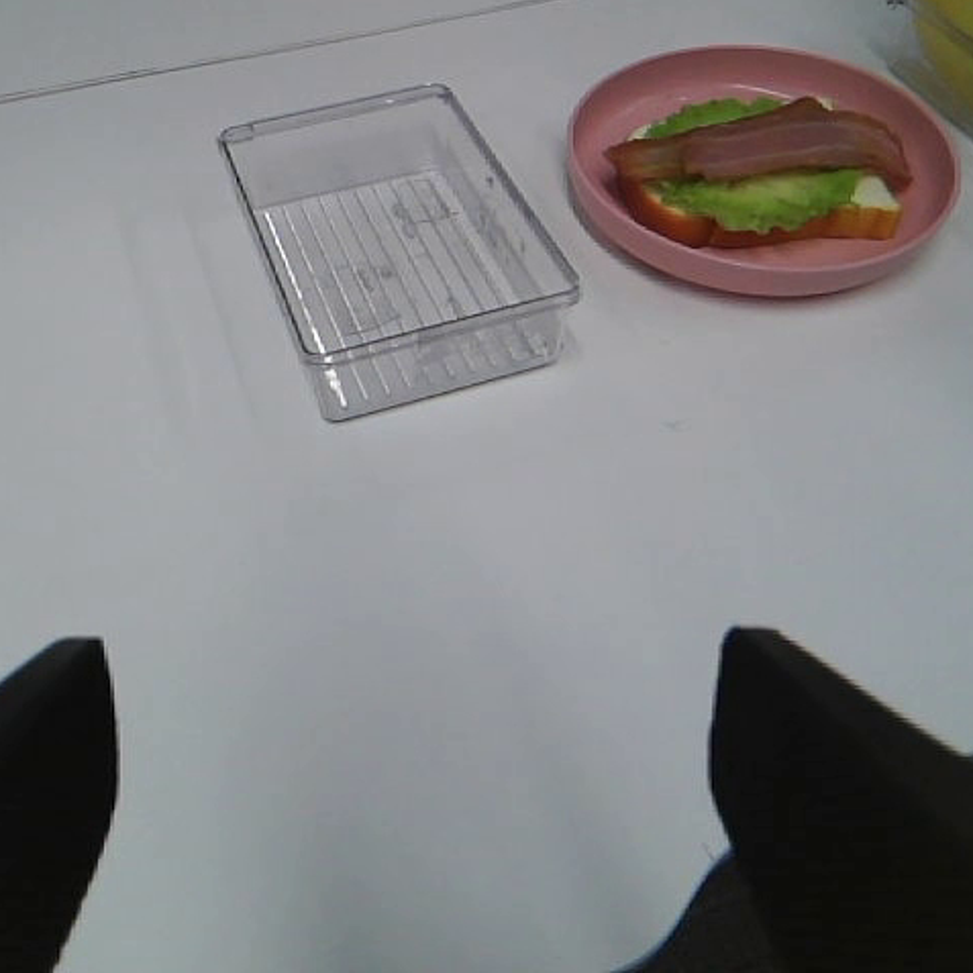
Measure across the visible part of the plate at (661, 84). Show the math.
True span ≈ 20.5 cm
Edge pixels: (568, 170), (957, 170)
Span in pixels = 957 - 568 = 389 px
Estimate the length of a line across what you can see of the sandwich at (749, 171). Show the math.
True span ≈ 15.4 cm
Edge pixels: (618, 178), (907, 163)
Span in pixels = √((907 - 618)² + (178 - 163)²) = 289 px
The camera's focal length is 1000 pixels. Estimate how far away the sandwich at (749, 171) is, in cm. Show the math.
Depth = focal length · true span / span in pixels = 1000 · 15.4 / 289 = 53.3 cm
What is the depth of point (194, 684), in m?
0.387
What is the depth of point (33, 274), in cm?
54.4
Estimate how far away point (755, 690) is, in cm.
10.8
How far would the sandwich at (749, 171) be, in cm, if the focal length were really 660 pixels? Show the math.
Depth = focal length · true span / span in pixels = 660 · 15.4 / 289 = 35.2 cm
